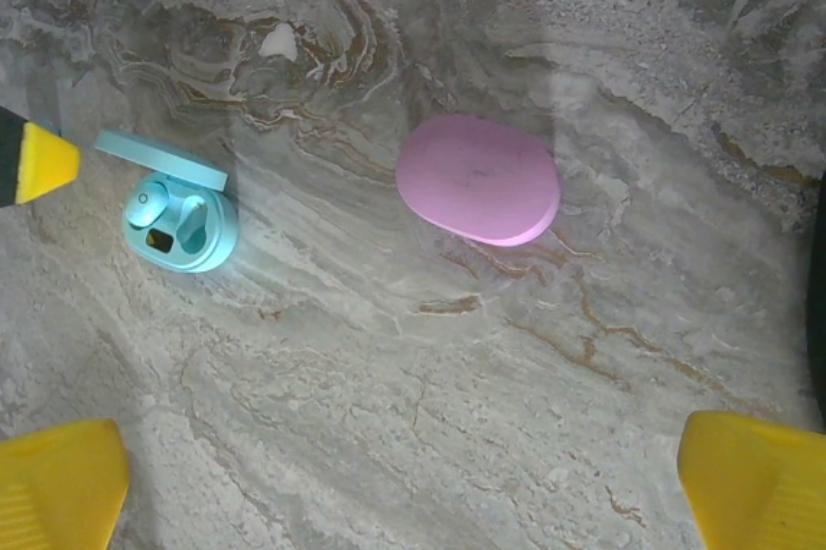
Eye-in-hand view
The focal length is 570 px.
> Of two statements, 'the earbud seen at x=146, y=204 is left of the centre' and 'the earbud seen at x=146, y=204 is right of the centre', which is true, the first or the second?
The first.
> If a label said the pink case seen at x=474, y=175 is shorter than the earbud seen at x=146, y=204, would the label be inaccurate?
Yes.
